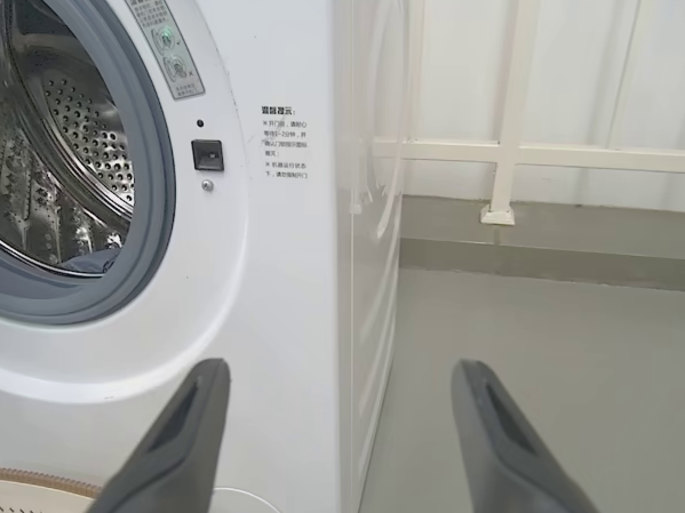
Prompt: Tell me the distance from the viewpoint to the white railing seen at (678, 161).
(a) 43.0in
(b) 21.4in
(c) 10.7in
Response: (a)

Prompt: Which is at less depth: the spot at (424, 338) or the spot at (312, 149)?
(a) the spot at (312, 149)
(b) the spot at (424, 338)
Response: (a)

Prompt: Tell me which of the spot at (342, 426) and the spot at (559, 45) sits nearer to the lens.
(a) the spot at (342, 426)
(b) the spot at (559, 45)
Response: (a)

Prompt: how far away is the spot at (113, 392) from the camera in this shot
(a) 61.8in
(b) 35.0in
(c) 109.3in
(d) 19.8in
Response: (d)

Prompt: is the spot at (605, 177) behind the spot at (229, 479) depth-wise
(a) Yes
(b) No
Response: (a)

